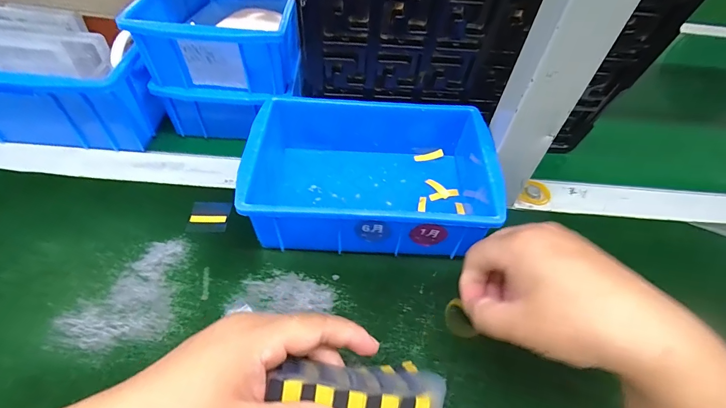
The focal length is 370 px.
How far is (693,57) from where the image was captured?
1.151 meters

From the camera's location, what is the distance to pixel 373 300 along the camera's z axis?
287mm

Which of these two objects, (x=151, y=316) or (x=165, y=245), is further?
(x=165, y=245)

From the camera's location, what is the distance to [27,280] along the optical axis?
28.3 cm

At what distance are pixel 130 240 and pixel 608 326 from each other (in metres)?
0.342

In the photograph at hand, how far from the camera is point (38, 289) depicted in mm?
279

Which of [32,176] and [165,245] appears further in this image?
[32,176]

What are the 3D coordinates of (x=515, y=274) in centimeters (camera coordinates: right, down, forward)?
(8.5, 4.0, 20.3)

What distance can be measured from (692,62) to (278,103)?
1.451 meters

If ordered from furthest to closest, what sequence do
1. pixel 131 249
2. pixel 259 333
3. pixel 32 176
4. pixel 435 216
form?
pixel 32 176 → pixel 131 249 → pixel 435 216 → pixel 259 333

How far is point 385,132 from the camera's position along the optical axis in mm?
366

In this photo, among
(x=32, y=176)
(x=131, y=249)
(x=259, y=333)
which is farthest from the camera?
(x=32, y=176)

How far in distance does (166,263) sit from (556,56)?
32.1cm

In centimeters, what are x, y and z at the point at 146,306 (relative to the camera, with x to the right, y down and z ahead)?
(-15.9, 7.5, 27.2)

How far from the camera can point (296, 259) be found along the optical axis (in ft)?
1.001

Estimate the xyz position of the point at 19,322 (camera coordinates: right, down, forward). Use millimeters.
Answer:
(-238, 83, 259)

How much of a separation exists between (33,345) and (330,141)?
0.273 m

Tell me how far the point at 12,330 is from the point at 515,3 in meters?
0.429

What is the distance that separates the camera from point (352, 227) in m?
0.280

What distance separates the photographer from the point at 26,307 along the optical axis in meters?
0.269

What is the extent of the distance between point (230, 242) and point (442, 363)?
19.4 cm

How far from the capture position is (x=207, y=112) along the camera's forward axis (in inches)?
15.73

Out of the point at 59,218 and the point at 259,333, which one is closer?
the point at 259,333
